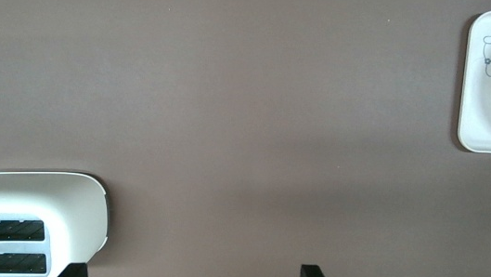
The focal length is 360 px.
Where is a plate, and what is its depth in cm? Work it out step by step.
Pixel: (484, 117)
Edges: (484, 14), (484, 151)
Apparent size = 151 - 14 = 137 px
Physical size ≈ 21.7 cm
Depth = focal length * physical size / apparent size = 360 * 21.7 / 137 = 57.0 cm
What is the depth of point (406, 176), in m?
0.59
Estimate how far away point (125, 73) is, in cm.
56.8
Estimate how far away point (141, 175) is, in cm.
58.4
